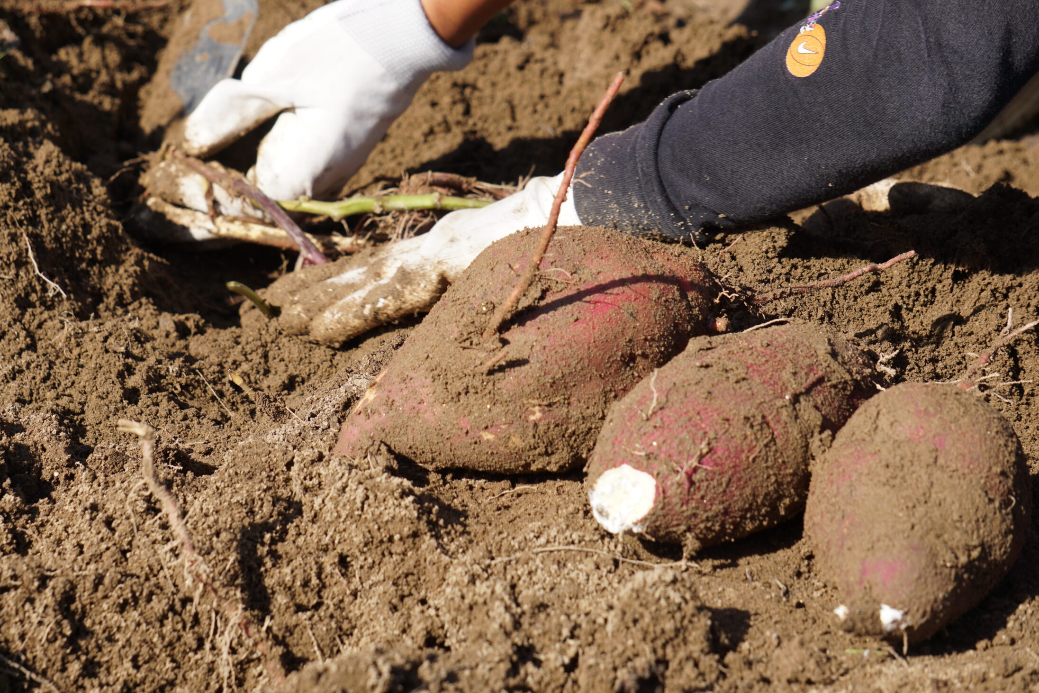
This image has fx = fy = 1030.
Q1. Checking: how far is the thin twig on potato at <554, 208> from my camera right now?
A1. 43.3 centimeters

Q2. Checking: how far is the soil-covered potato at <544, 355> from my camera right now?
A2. 45.0 centimeters

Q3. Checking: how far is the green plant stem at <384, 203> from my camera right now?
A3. 62.8 centimeters

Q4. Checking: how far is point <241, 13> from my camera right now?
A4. 79.6 centimeters

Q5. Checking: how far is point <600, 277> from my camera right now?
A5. 46.3 centimeters

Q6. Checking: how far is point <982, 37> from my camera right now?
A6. 44.7 centimeters

